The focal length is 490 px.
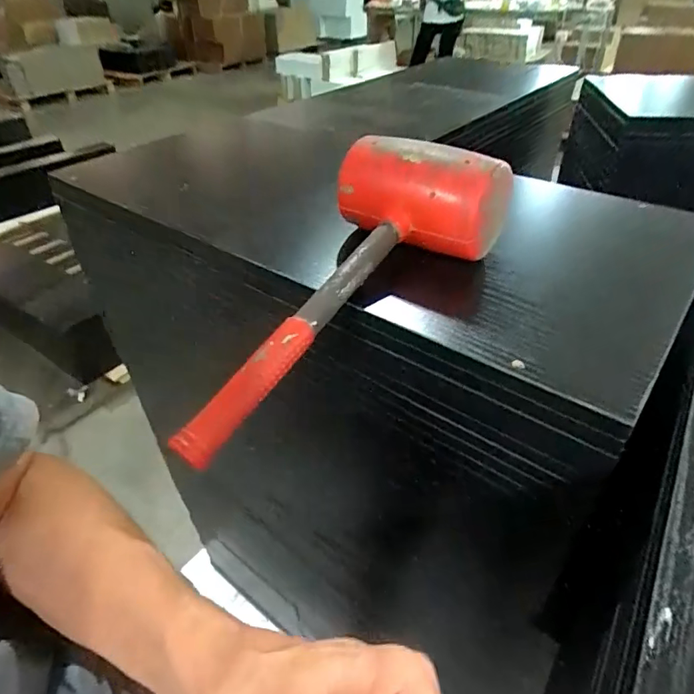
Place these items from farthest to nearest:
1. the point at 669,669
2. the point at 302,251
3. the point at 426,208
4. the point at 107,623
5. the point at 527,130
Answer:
the point at 527,130 > the point at 302,251 > the point at 426,208 > the point at 107,623 > the point at 669,669

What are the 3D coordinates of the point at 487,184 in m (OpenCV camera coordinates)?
(0.100, -0.116, 0.347)

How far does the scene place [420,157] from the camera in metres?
0.37

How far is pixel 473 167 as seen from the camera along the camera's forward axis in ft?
1.15

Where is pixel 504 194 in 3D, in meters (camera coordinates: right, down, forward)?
(0.116, -0.113, 0.359)

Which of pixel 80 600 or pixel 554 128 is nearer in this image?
pixel 80 600

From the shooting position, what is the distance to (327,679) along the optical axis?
17.2 cm

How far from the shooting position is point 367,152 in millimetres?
397

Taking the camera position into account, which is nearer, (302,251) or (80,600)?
(80,600)

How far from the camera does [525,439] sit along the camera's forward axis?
31.6 centimetres

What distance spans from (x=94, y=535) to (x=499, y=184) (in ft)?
1.13

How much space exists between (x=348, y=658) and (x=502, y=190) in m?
0.31

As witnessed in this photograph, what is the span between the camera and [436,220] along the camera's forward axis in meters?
0.37

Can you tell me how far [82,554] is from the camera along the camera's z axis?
0.880 ft

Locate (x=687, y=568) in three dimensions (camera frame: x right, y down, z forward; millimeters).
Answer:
(139, 91, 199)

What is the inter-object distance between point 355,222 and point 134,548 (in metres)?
0.29

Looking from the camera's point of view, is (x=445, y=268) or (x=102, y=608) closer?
(x=102, y=608)

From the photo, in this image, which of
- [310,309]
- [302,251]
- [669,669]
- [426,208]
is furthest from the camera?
[302,251]

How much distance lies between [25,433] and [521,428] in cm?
30.4

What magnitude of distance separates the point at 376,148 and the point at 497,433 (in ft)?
0.79

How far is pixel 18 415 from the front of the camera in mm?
285

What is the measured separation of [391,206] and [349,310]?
0.324 feet

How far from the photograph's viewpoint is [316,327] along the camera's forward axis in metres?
0.33
